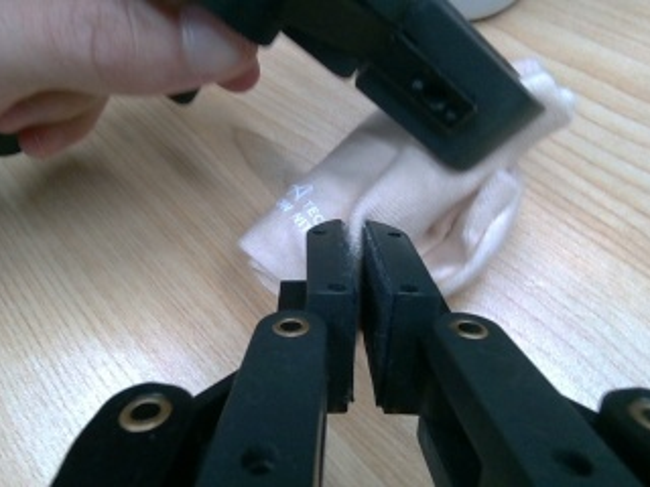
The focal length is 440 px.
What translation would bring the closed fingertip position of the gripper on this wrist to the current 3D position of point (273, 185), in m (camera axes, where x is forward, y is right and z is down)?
(0.039, -0.024, -0.026)

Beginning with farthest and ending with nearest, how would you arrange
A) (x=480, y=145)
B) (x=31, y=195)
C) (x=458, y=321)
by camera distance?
(x=31, y=195)
(x=480, y=145)
(x=458, y=321)

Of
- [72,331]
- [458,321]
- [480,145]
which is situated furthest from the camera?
[72,331]

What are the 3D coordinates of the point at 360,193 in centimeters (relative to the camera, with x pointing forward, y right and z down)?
(11.2, 0.9, -1.3)

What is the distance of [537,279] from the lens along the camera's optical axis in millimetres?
128

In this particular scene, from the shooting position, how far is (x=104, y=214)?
0.150 metres

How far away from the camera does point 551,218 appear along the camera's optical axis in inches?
5.43

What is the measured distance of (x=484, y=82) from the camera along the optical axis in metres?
0.095

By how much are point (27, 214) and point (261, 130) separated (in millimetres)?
88

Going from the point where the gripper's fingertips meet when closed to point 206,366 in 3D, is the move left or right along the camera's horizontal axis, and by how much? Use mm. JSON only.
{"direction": "left", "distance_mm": 39}

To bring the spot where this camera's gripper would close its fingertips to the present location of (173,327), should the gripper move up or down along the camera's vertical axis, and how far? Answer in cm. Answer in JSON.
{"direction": "down", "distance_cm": 1.8}

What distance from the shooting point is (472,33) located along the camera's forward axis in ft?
0.298

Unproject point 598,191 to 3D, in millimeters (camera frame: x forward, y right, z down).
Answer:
(142, 87, -17)

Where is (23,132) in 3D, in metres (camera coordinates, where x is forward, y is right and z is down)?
(0.119, -0.083, -0.030)

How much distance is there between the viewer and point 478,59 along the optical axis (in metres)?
0.092

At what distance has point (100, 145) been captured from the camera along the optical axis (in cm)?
16.7

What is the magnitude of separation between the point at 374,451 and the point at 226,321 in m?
0.053

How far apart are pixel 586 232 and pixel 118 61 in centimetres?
13.2

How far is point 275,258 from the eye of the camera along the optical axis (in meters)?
0.107

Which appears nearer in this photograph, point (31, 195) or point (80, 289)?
point (80, 289)

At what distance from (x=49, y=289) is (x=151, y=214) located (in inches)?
1.53

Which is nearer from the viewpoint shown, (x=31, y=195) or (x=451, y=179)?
(x=451, y=179)

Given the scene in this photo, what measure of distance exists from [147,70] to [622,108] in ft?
0.524

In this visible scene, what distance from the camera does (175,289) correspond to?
13.4cm

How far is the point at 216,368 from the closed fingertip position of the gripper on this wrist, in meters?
0.047

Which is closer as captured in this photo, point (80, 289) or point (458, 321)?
point (458, 321)

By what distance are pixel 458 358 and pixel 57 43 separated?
8.6 centimetres
